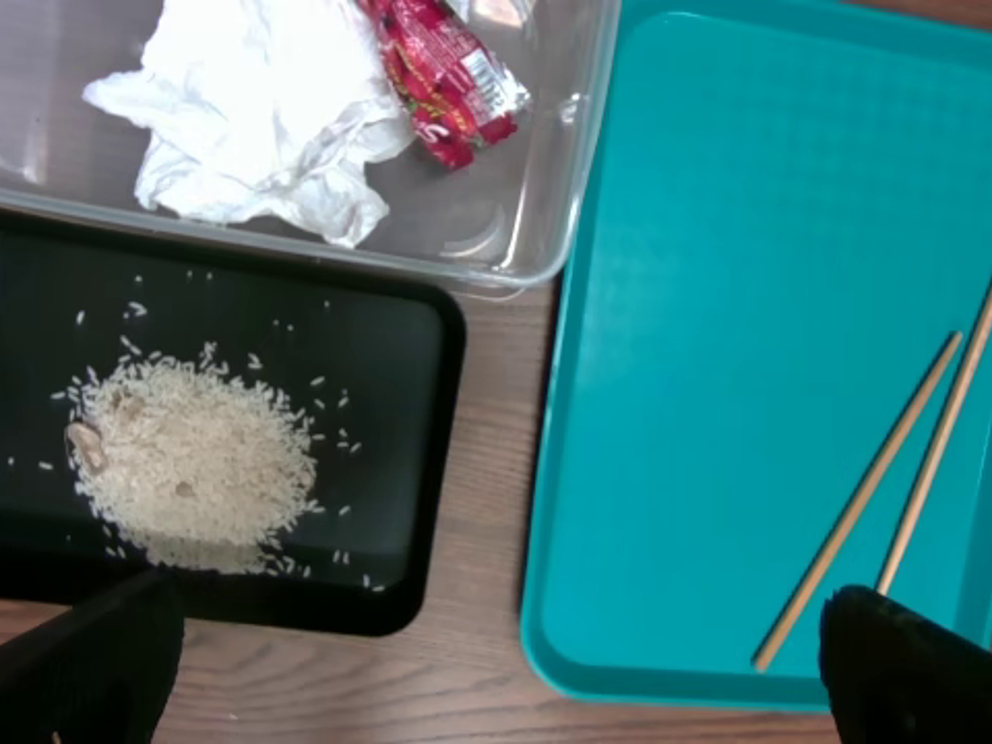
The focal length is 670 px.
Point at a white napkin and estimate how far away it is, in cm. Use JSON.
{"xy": [261, 94], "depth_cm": 33.0}
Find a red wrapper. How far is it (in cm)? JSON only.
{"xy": [463, 94], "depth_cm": 34.1}
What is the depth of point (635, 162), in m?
0.38
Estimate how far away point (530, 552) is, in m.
0.39
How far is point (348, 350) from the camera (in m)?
0.37
